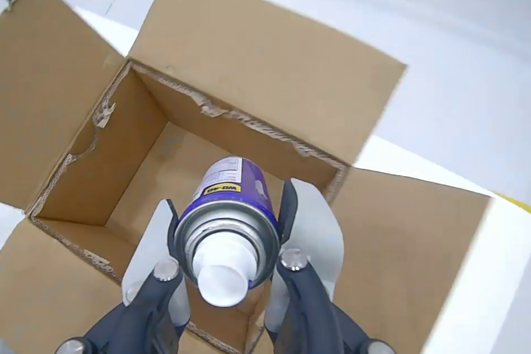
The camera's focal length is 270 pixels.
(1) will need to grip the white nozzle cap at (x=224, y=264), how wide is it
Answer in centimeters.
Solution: Approximately 2cm.
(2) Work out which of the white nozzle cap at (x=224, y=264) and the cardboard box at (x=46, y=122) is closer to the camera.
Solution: The white nozzle cap.
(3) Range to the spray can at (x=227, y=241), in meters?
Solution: Approximately 0.09m.
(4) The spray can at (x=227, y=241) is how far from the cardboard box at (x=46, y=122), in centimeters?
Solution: Approximately 31cm.
